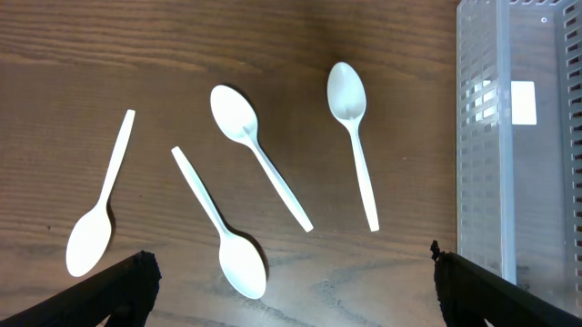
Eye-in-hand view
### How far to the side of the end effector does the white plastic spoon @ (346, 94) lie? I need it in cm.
That's 5.3 centimetres right.

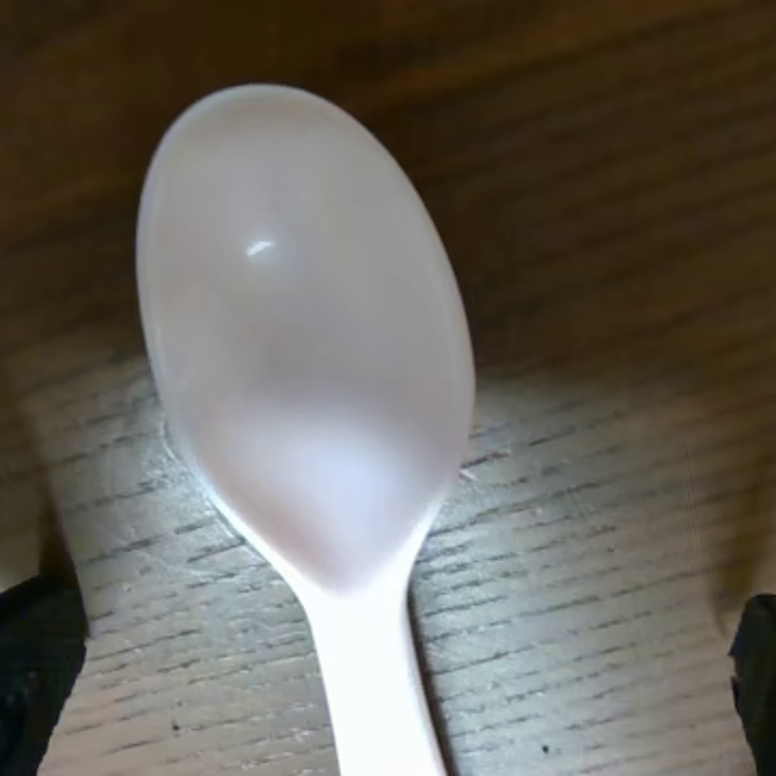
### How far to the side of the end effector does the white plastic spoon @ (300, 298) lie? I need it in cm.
That's 1.0 centimetres left.

